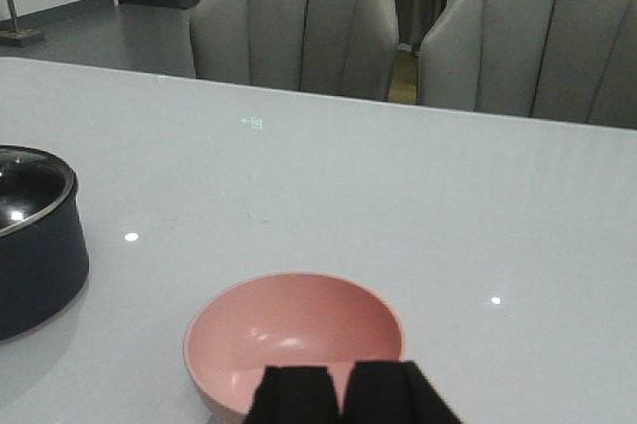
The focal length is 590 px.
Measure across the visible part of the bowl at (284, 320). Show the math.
True size ≈ 13.2 cm
Edges: (187, 365), (397, 317)
Apparent size = √((397 − 187)² + (365 − 317)²) = 215 px
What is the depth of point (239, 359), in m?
0.392
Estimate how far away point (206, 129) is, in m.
0.791
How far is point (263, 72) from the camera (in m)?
1.390
